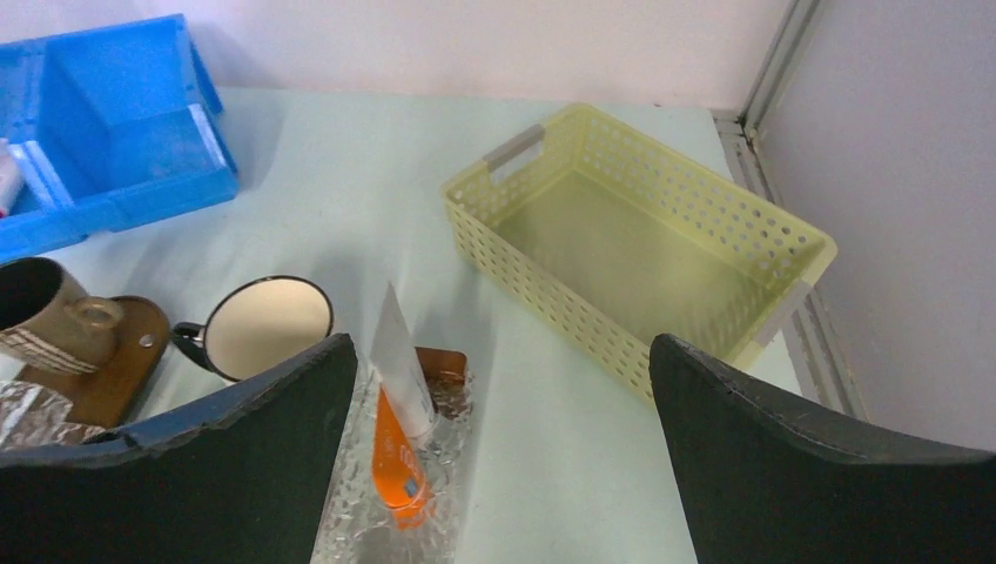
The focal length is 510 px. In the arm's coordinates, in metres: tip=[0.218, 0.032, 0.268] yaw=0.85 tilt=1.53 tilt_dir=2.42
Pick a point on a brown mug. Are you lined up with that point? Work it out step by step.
Brown mug: at (56, 322)
Going straight down, the gripper lands at: (509, 530)
Offset right in the image ≈ -0.314 m
Offset up in the image ≈ 0.112 m
Image right, in the arm's axes = (cos(yaw), sin(yaw)) = (cos(0.85), sin(0.85)) = (0.660, 0.751)
Image up, in the arm's axes = (-sin(yaw), cos(yaw)) = (-0.751, 0.660)
Move = offset right × image right + offset up × image up = -0.314 × (0.660, 0.751) + 0.112 × (-0.751, 0.660) = (-0.291, -0.162) m
Target = tip + move = (0.218, 0.032) + (-0.291, -0.162) = (-0.073, -0.130) m
Distance to move = √((-0.291)² + (-0.162)²) = 0.333 m
Lined up (within 0.02 m)? 0.333 ≥ 0.02, so no
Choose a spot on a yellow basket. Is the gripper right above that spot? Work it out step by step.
Yellow basket: at (638, 249)
Going straight down, the gripper lands at: (509, 530)
Offset right in the image ≈ 0.135 m
Offset up in the image ≈ 0.265 m
Image right, in the arm's axes = (cos(yaw), sin(yaw)) = (cos(0.85), sin(0.85)) = (0.660, 0.751)
Image up, in the arm's axes = (-sin(yaw), cos(yaw)) = (-0.751, 0.660)
Move = offset right × image right + offset up × image up = 0.135 × (0.660, 0.751) + 0.265 × (-0.751, 0.660) = (-0.110, 0.276) m
Target = tip + move = (0.218, 0.032) + (-0.110, 0.276) = (0.108, 0.308) m
Distance to move = √((-0.110)² + 0.276²) = 0.297 m
Lined up (within 0.02 m)? 0.297 ≥ 0.02, so no
